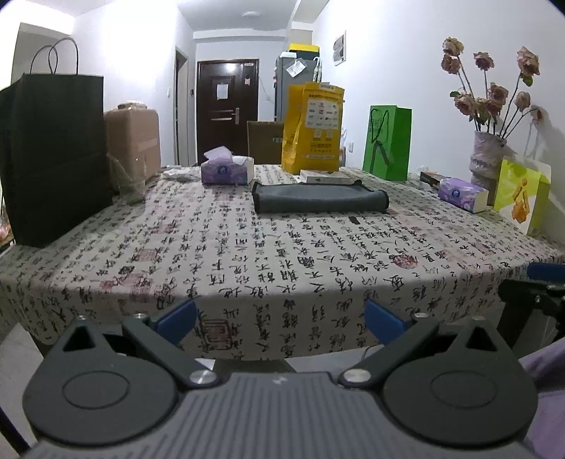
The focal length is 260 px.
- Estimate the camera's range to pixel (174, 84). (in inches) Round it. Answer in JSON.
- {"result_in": 124}
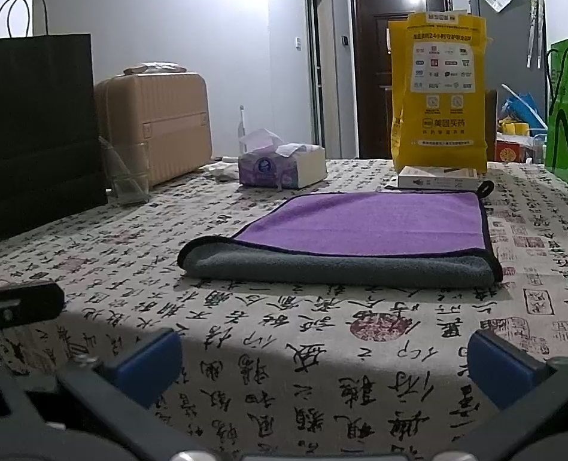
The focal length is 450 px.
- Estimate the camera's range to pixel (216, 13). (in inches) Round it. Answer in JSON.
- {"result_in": 121}
